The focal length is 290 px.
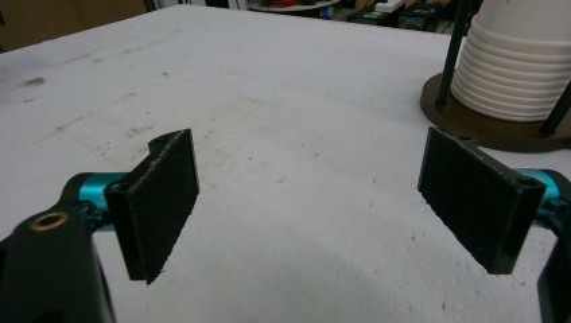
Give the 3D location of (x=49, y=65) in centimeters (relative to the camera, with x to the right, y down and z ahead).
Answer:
(-30.9, -12.6, 38.1)

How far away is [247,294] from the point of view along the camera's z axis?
0.424ft

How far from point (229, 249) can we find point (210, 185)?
0.166ft

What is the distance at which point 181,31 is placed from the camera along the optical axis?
45.0 centimetres

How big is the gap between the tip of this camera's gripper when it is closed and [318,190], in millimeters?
63

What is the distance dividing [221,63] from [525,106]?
0.927 ft

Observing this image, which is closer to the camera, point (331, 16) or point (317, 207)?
point (317, 207)

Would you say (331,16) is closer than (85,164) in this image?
No

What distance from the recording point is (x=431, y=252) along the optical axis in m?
0.138

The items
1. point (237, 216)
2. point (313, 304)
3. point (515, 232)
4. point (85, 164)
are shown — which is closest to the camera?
point (515, 232)

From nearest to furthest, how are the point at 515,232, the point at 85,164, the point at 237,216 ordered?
the point at 515,232 < the point at 237,216 < the point at 85,164

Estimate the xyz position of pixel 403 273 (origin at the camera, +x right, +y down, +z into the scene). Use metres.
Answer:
(0.053, 0.051, 0.131)

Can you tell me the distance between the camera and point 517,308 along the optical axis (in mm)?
116

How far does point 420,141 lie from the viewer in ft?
0.657

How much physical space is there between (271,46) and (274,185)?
9.81 inches

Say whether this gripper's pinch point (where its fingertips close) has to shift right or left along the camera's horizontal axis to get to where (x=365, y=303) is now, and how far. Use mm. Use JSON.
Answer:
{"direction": "right", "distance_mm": 25}

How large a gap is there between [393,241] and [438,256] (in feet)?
0.066

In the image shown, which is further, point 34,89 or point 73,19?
point 73,19

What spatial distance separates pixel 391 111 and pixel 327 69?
9.8 centimetres

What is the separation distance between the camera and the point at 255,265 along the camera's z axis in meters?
0.139

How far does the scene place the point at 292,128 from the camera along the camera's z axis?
225mm

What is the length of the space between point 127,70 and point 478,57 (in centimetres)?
35.1

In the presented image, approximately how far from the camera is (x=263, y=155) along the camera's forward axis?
202 mm

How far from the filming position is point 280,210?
0.164 m

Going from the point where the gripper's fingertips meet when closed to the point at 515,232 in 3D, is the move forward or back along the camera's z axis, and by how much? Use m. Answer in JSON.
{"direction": "back", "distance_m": 0.042}

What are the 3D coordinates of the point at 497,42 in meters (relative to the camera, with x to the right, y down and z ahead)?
(0.128, -0.072, 0.175)

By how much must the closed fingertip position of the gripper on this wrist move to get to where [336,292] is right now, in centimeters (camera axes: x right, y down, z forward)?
(1.3, 5.1, 1.4)
